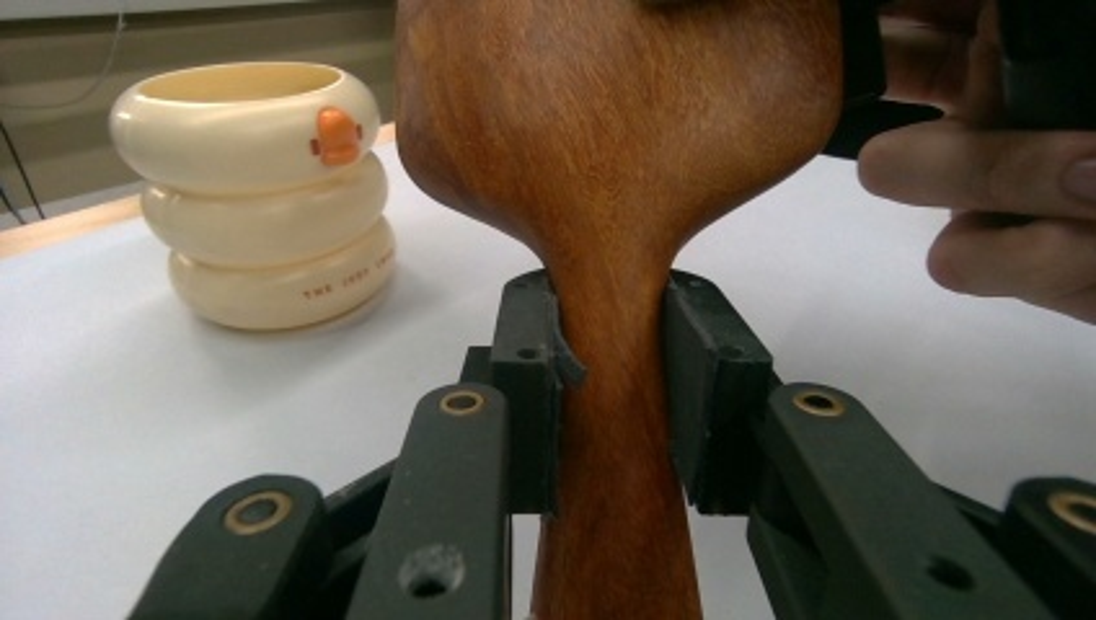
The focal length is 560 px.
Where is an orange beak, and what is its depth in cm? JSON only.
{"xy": [339, 133], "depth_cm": 21.8}
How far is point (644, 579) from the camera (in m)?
0.077
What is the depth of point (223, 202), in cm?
21.9
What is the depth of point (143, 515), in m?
0.175
